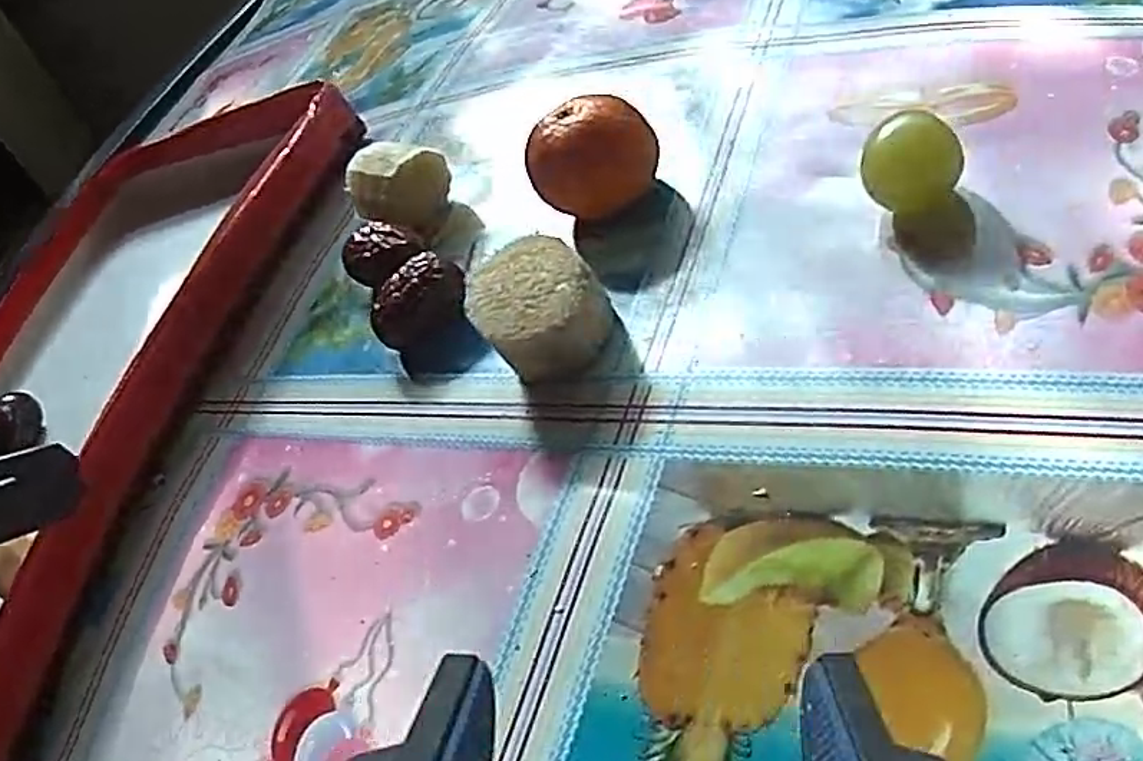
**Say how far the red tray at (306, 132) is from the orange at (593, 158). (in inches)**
Approx. 5.6 in.

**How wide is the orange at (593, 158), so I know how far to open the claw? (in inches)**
Approx. 1.4 in.

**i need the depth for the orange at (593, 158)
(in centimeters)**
Approx. 22.0 cm.

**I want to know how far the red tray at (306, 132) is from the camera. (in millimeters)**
Approx. 295 mm.

